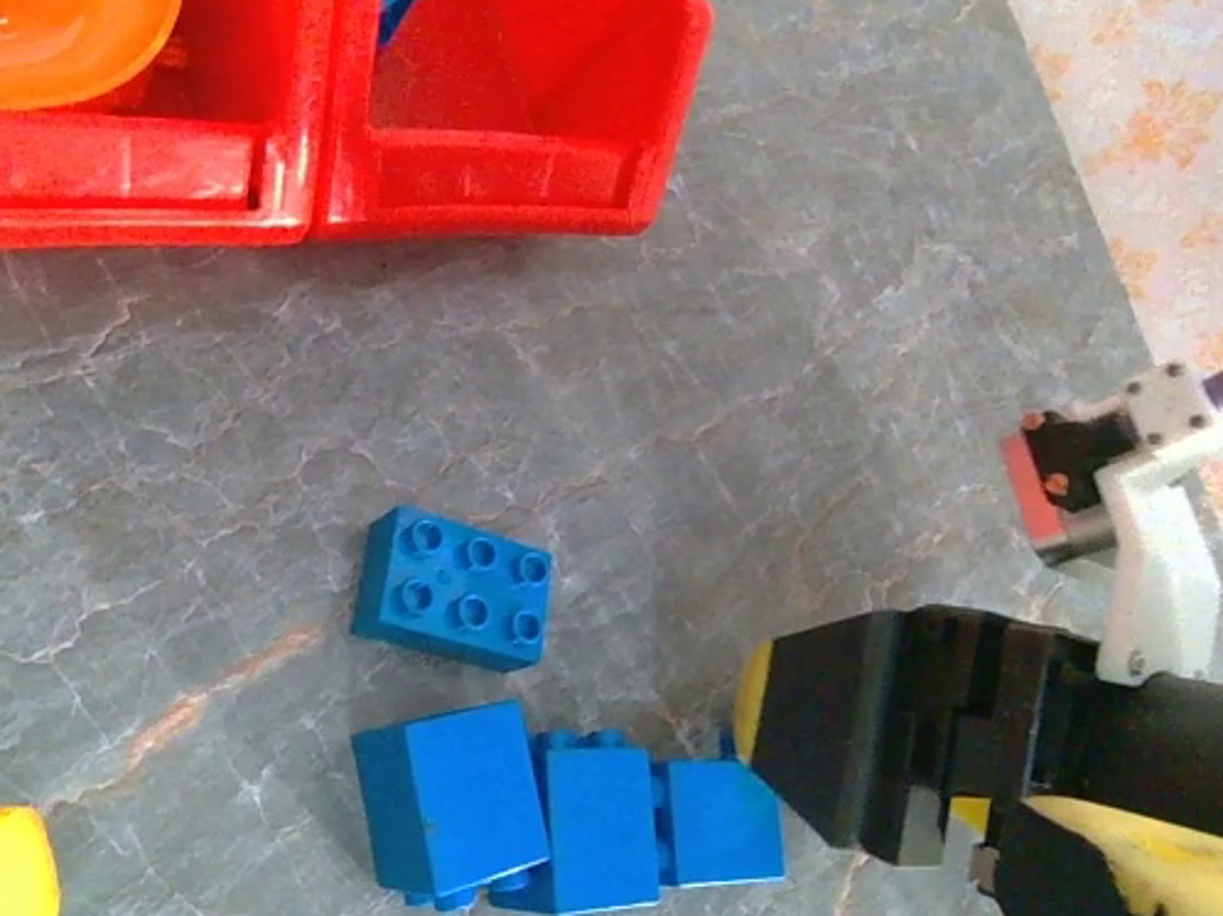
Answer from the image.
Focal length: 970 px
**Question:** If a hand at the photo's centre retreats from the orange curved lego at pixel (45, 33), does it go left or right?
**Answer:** Right.

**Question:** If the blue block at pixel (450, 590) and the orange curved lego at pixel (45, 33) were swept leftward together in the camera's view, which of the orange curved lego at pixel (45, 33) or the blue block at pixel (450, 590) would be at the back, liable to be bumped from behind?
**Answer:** The blue block.

